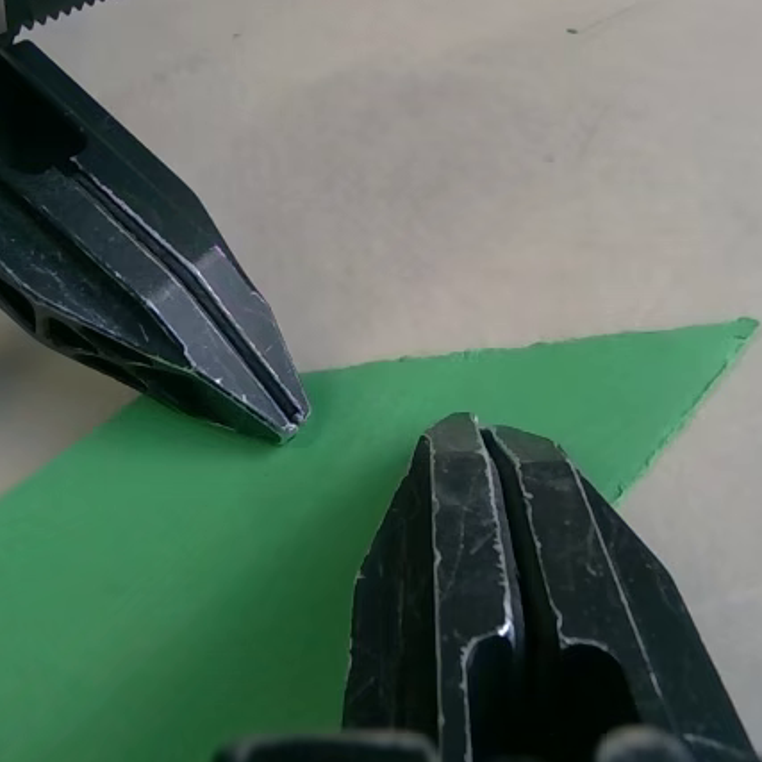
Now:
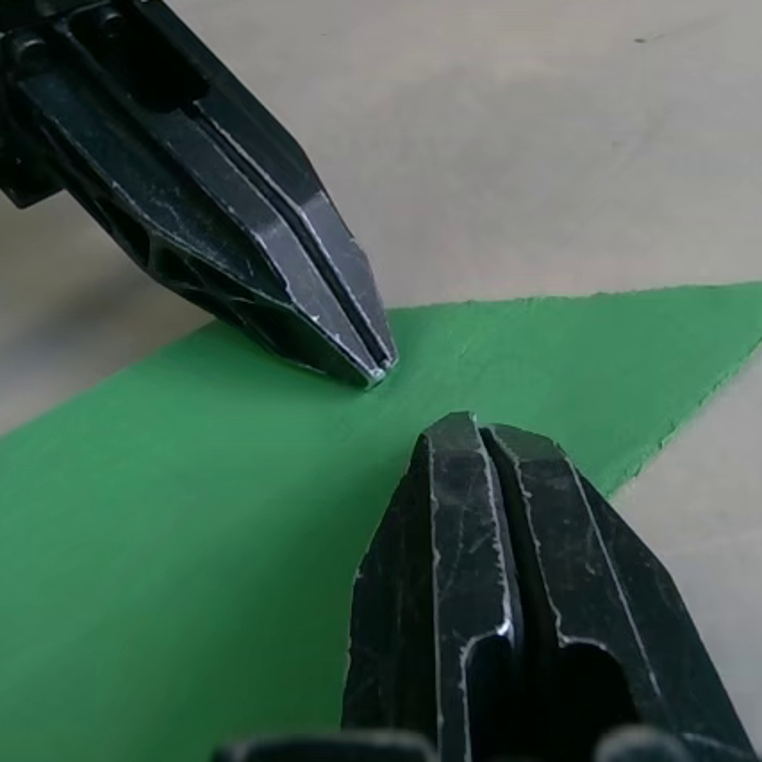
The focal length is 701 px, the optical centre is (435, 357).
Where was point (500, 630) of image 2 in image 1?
on the gripper
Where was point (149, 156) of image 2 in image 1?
moved
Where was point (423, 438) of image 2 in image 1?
on the gripper
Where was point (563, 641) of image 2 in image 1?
on the gripper
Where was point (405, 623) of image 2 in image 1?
on the gripper
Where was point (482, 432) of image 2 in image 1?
on the gripper
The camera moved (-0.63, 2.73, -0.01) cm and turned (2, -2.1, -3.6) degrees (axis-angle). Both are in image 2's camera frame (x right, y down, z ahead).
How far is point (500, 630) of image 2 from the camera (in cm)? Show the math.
In image 1: it moves with the camera, so can't triangulate
Depth by eye ≈ 5.8 cm
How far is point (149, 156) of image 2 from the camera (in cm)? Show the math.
In image 1: it moved, so can't triangulate
Depth by eye ≈ 10.4 cm
